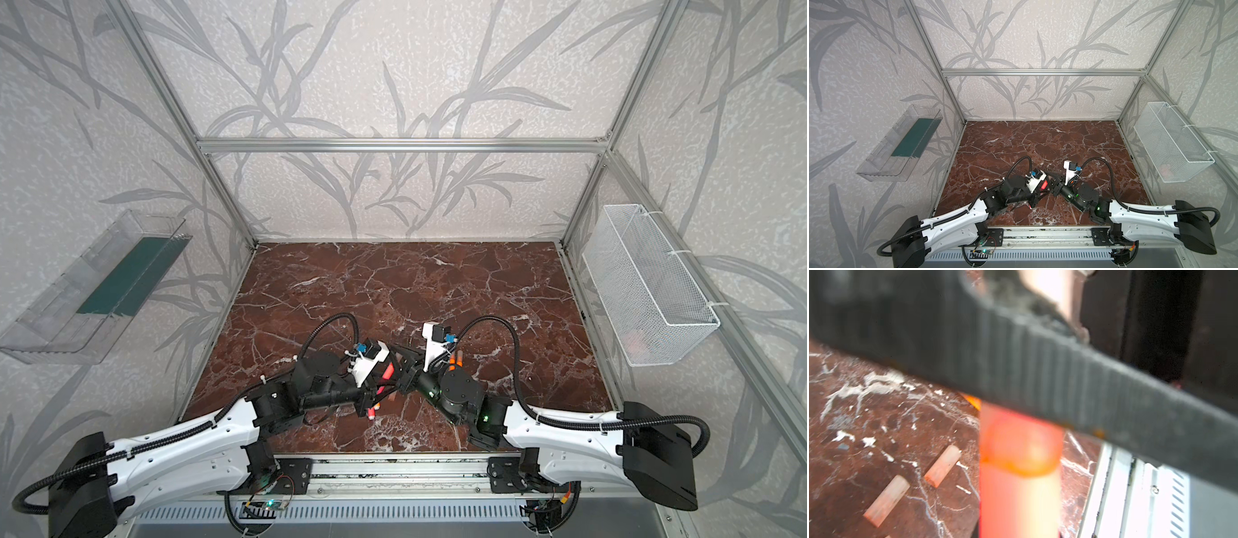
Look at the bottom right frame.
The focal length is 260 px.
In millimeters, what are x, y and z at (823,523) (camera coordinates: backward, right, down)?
(-209, -155, 85)

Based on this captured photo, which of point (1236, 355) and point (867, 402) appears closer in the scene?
point (1236, 355)

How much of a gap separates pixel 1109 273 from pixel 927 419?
24.8cm

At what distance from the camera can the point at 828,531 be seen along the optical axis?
20.8 cm

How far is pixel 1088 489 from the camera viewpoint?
1.025ft

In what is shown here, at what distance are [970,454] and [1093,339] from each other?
8.90 inches

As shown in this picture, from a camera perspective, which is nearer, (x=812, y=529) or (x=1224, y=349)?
(x=1224, y=349)

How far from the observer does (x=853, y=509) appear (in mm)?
220

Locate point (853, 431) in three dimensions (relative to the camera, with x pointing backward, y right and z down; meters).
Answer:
(-0.243, -0.160, 0.023)

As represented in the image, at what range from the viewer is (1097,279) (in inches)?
2.71

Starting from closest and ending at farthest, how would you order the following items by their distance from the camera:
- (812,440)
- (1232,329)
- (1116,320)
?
1. (1232,329)
2. (1116,320)
3. (812,440)

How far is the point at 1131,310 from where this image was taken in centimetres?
6.1

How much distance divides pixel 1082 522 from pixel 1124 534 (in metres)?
0.05

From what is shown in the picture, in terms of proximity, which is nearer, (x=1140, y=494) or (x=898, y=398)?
(x=898, y=398)

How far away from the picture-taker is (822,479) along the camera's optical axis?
0.22 meters

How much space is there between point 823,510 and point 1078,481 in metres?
0.24

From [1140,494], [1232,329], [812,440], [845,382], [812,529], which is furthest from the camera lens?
[1140,494]

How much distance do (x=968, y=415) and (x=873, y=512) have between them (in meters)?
0.12

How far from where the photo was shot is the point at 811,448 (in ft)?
0.74

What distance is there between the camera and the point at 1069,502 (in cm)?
29.6

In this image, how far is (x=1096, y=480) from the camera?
12.69 inches

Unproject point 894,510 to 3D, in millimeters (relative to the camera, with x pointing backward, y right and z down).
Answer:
(-231, -111, 83)

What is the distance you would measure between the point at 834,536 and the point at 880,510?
0.112 ft
